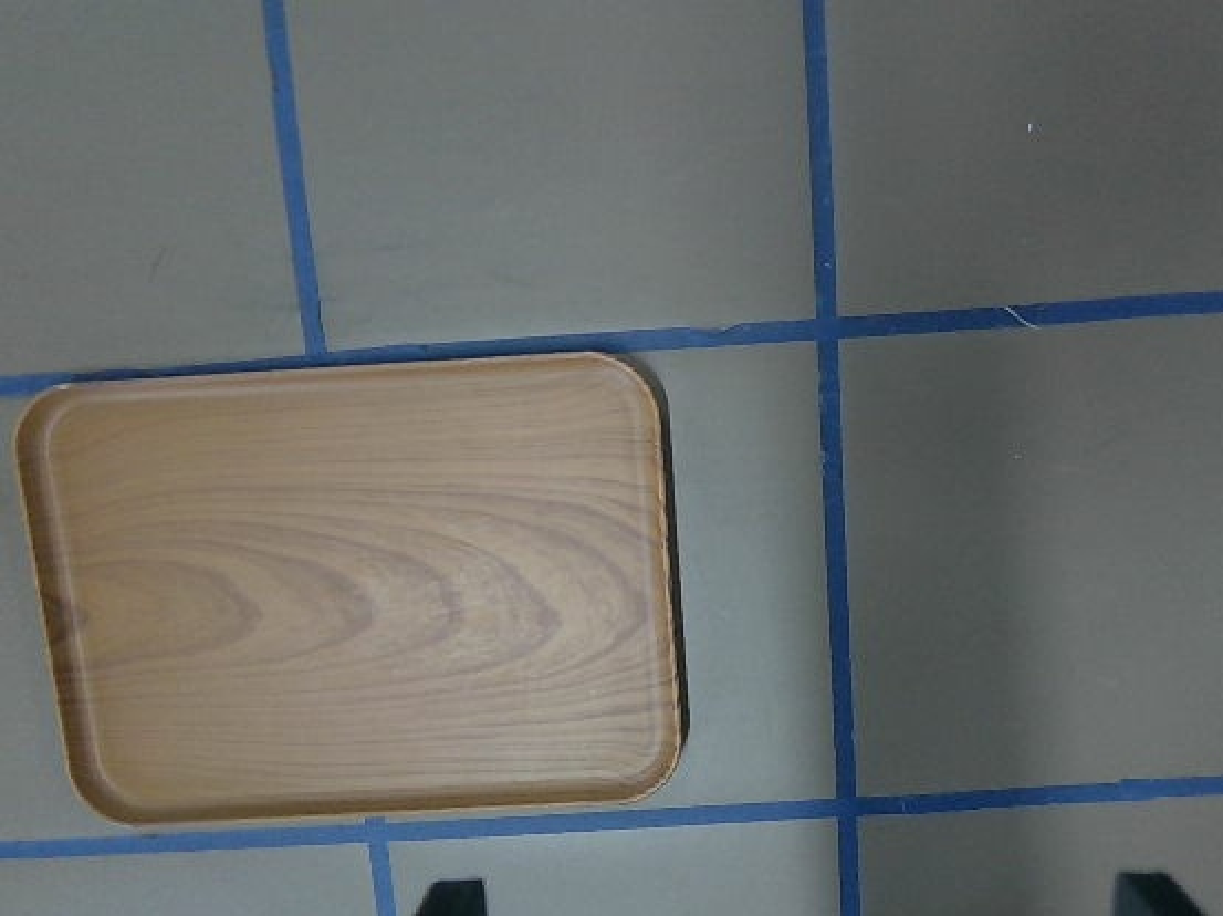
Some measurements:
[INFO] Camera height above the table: 49.0 cm
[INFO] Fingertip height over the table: 34.2 cm
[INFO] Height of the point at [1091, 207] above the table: 0.0 cm
